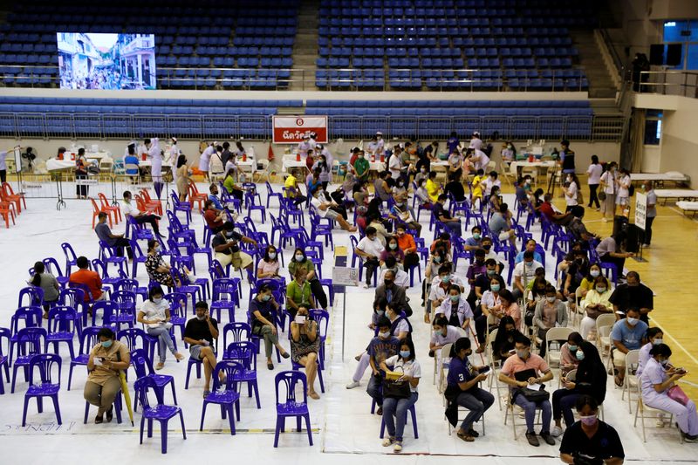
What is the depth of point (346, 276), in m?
13.19
